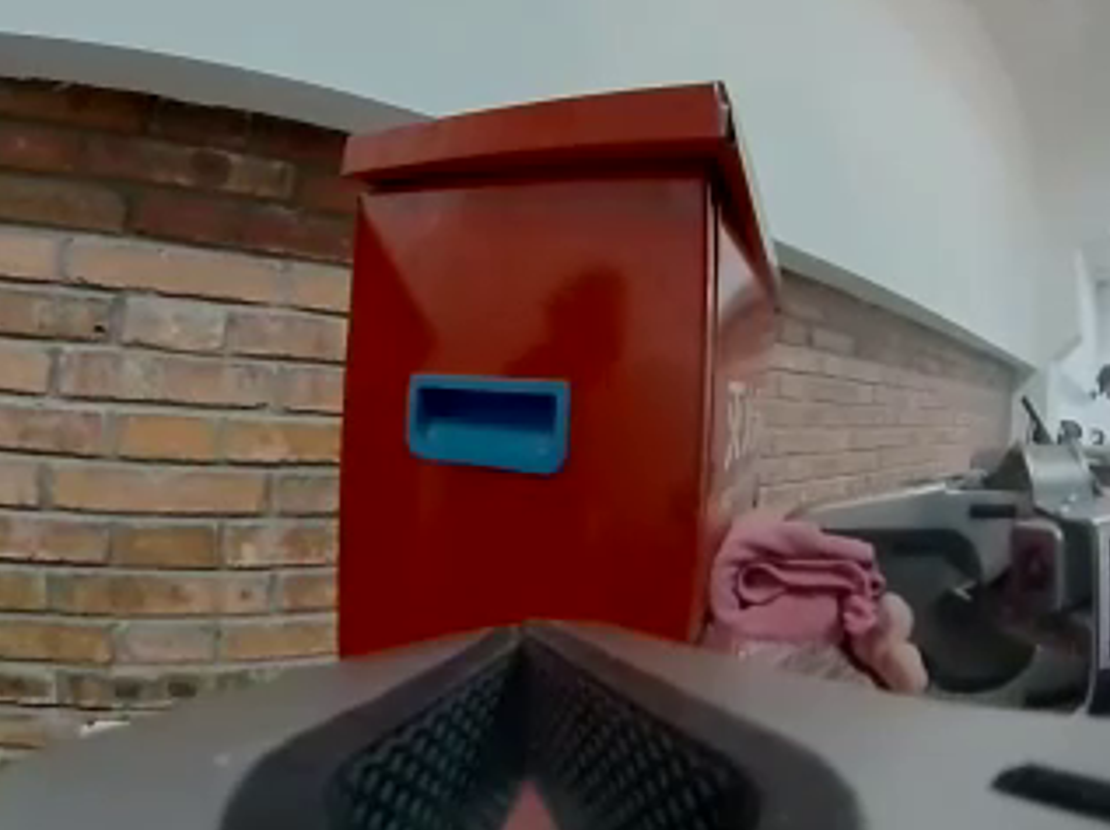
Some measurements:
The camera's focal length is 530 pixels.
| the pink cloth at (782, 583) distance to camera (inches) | 8.0 |
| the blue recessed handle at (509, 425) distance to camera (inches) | 8.6 |
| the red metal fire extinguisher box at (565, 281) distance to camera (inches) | 8.2 |
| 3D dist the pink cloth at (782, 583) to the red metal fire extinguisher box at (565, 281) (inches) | 6.3 |
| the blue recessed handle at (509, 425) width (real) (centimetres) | 3.7 |
